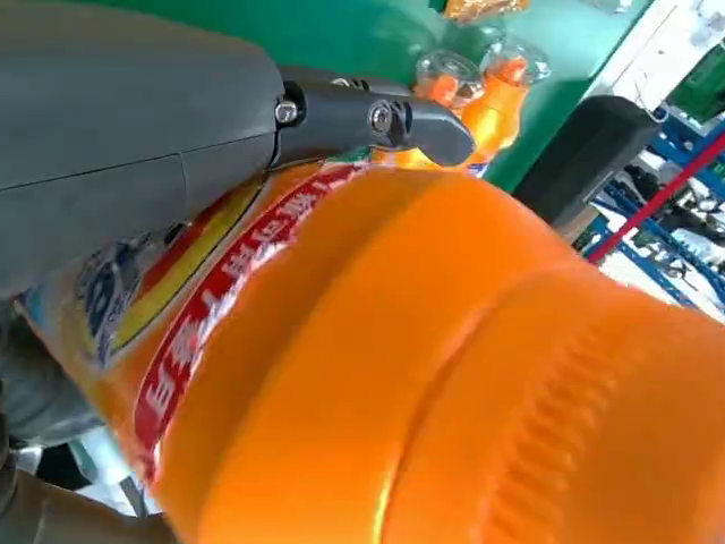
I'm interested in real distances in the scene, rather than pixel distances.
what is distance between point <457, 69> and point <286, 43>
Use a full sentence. A string stretched from point <457, 69> to point <286, 43> would measure 173 mm.
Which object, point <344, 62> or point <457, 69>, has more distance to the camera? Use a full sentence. Of point <344, 62> and point <457, 69>, the camera is farther from point <457, 69>.
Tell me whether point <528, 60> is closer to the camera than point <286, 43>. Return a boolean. false
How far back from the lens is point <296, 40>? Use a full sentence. The estimated depth of point <296, 40> from the camera is 314 mm.
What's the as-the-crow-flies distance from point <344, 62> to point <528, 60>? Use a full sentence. Between point <344, 62> and point <528, 60>, the distance is 211 mm.
